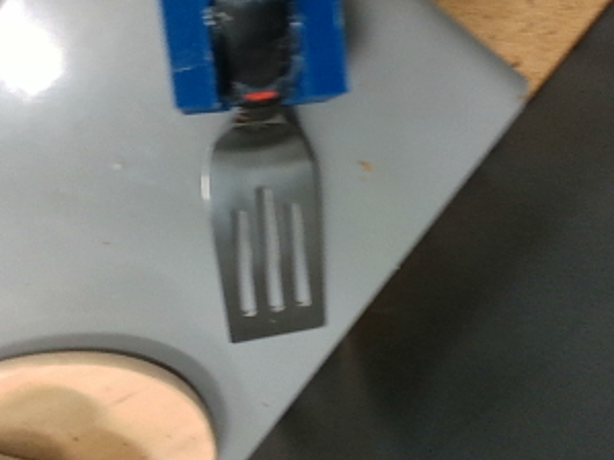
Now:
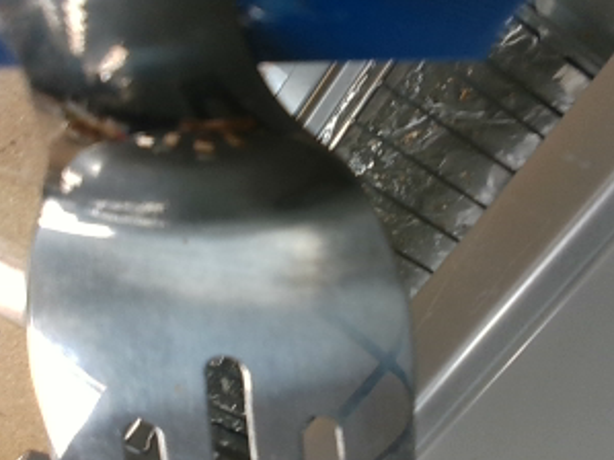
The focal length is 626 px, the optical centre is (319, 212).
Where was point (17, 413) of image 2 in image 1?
out of view
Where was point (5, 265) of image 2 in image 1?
out of view
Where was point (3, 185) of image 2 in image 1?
out of view
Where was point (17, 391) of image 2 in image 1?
out of view
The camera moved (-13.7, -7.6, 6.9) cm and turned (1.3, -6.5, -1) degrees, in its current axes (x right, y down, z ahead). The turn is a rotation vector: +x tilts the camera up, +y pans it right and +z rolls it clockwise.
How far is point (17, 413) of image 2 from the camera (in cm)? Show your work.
Same point in image 1: out of view, so can't triangulate
Depth ≈ 44.2 cm
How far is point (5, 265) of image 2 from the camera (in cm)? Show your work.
Same point in image 1: out of view, so can't triangulate
Depth ≈ 39.4 cm
